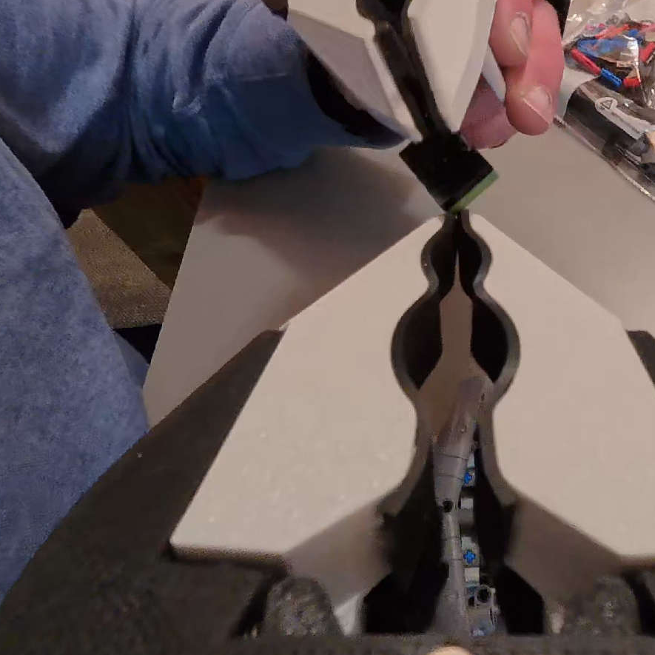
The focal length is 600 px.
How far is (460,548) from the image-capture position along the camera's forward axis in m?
0.24

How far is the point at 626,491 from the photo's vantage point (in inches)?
2.59

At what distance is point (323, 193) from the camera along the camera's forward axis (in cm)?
40.3

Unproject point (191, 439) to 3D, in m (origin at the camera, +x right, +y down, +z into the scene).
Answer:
(-0.016, 0.014, 0.083)

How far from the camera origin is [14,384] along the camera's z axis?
0.29 metres

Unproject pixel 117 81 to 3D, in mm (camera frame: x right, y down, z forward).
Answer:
(-122, -153, 390)

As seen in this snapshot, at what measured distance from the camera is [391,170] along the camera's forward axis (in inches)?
15.53

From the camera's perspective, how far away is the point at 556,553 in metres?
0.07

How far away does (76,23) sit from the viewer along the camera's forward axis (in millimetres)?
371

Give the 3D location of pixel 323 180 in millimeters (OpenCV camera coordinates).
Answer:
(1, -102, 411)

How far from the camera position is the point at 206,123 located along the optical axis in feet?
1.24

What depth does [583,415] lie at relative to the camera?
7.5 centimetres
